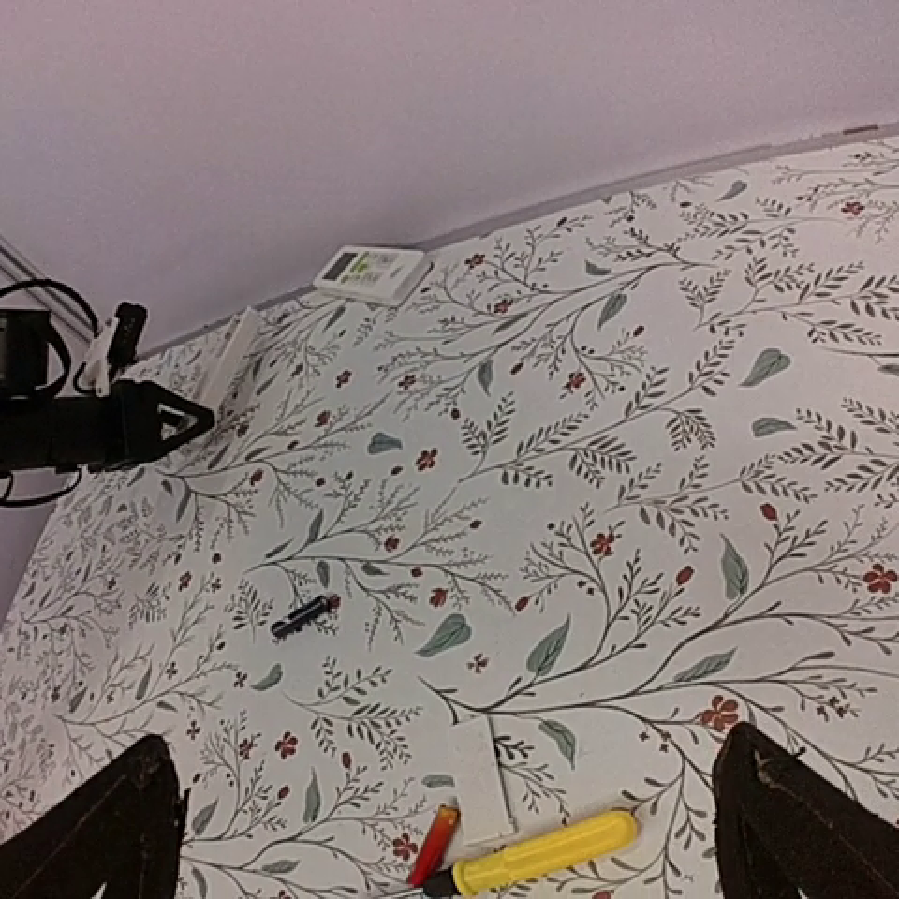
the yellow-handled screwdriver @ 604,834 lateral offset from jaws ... Right by 65 mm.
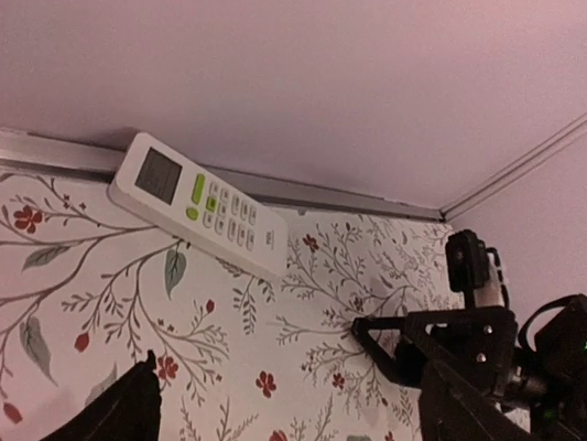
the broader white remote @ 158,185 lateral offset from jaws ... Left by 83 mm.
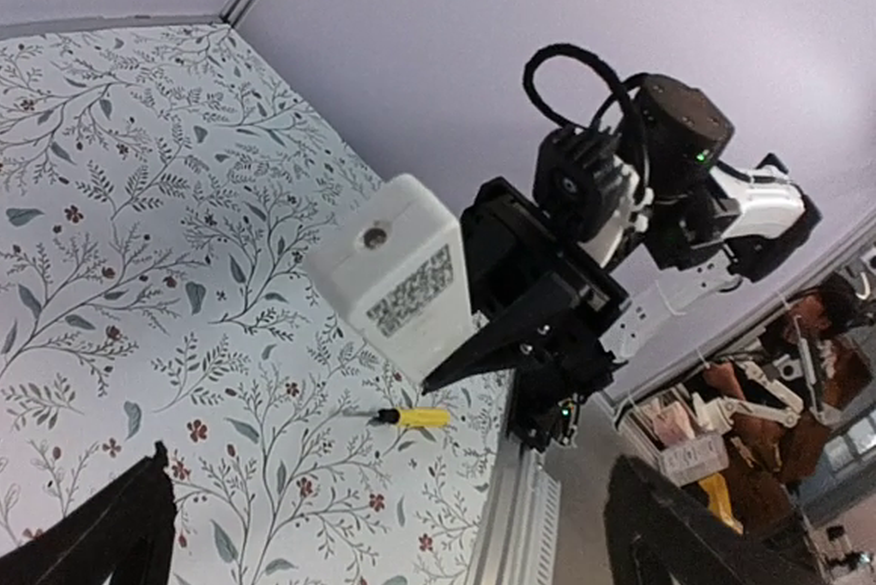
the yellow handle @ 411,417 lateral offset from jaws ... Right by 21 mm.
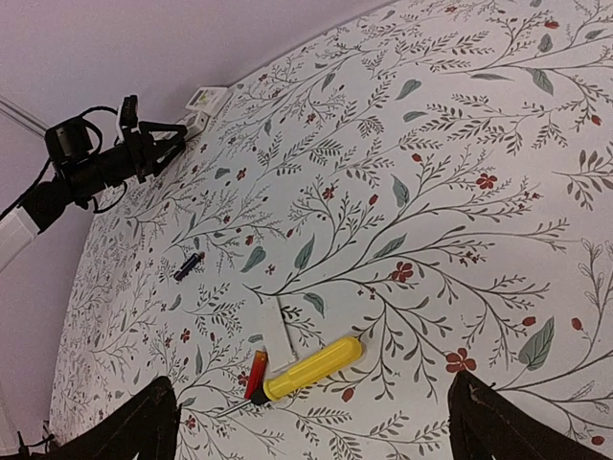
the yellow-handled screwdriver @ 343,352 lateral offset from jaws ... Right by 22 mm.
